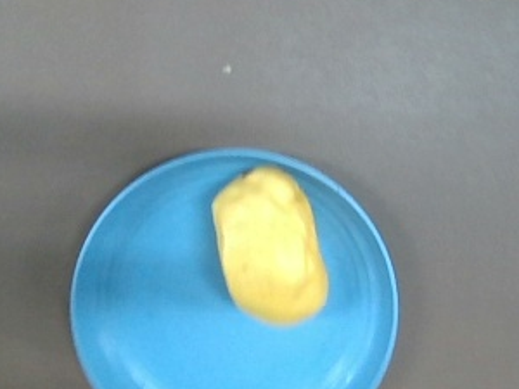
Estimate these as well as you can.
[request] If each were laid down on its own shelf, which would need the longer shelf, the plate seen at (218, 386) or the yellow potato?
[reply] the plate
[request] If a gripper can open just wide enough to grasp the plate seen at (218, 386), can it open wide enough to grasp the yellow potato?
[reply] yes
